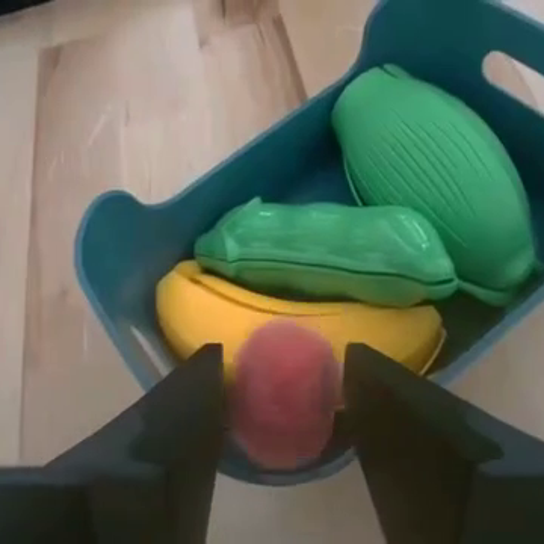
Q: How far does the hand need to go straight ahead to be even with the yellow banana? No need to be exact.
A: 4 centimeters.
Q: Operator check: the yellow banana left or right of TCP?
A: Left.
